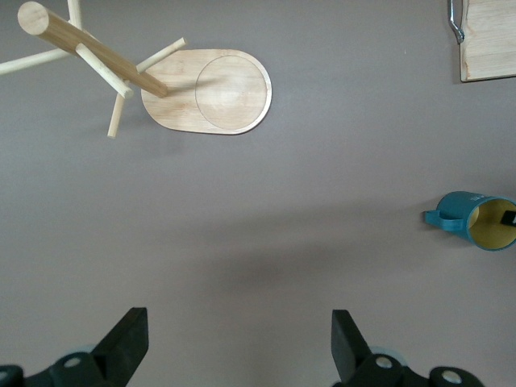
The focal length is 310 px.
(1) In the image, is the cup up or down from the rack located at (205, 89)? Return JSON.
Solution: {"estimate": "down"}
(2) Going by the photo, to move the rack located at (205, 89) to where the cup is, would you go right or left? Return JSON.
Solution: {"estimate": "right"}
